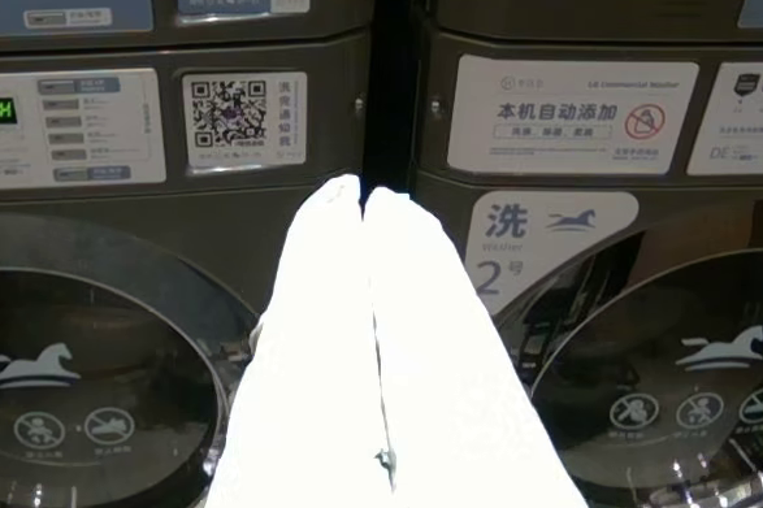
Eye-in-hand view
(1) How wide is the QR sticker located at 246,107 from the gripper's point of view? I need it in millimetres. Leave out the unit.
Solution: 99
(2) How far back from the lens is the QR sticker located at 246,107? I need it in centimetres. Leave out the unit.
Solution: 70.3
